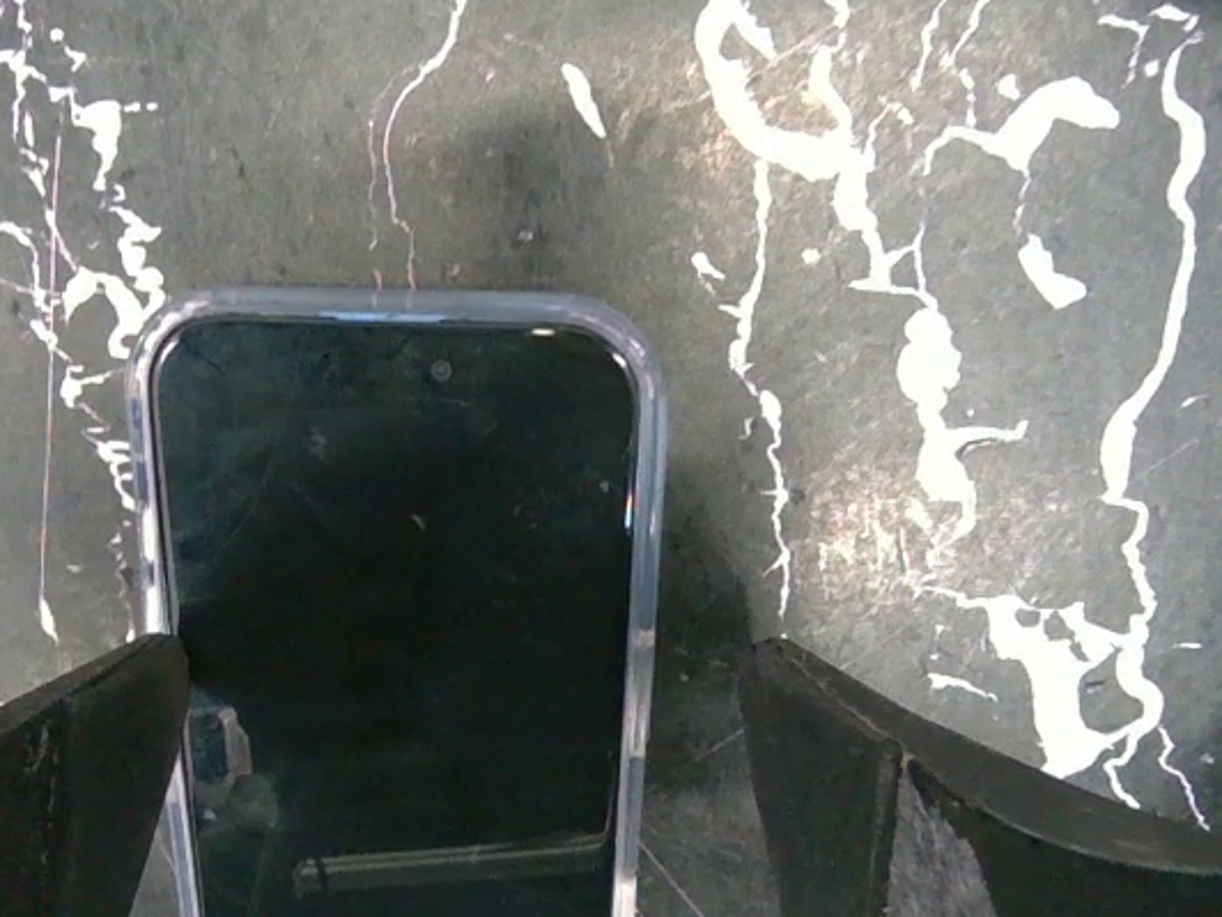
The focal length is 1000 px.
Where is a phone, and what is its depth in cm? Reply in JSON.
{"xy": [403, 451], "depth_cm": 14.0}
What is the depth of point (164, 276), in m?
0.144
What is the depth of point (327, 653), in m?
0.151
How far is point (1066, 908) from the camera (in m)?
0.065
